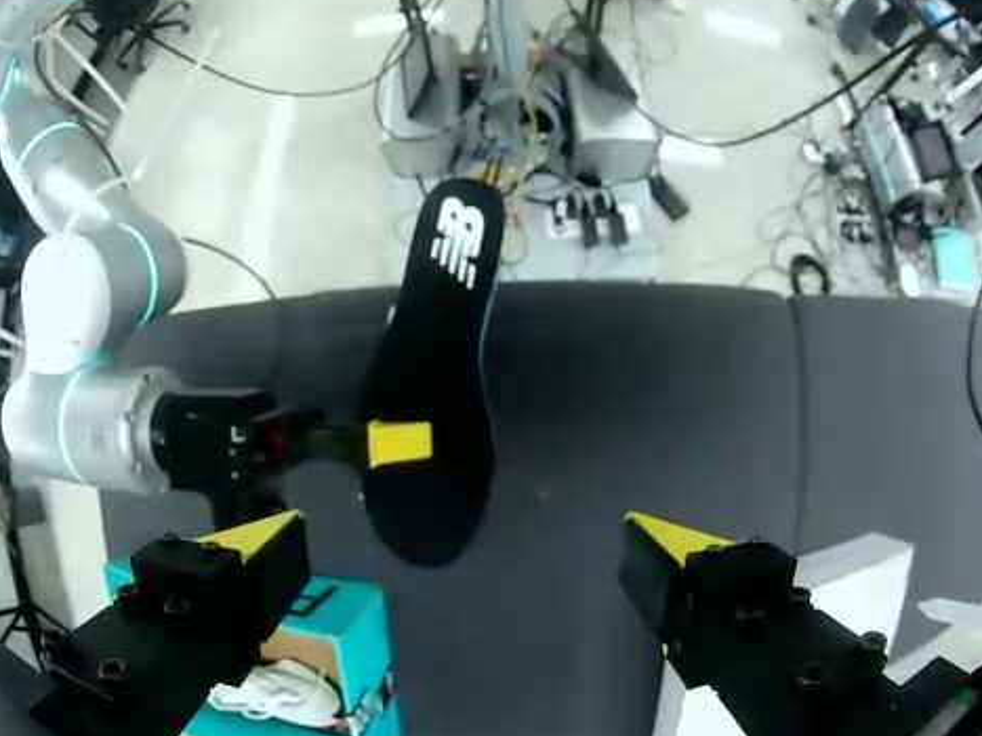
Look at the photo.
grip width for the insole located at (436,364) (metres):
0.072
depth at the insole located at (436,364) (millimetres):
278
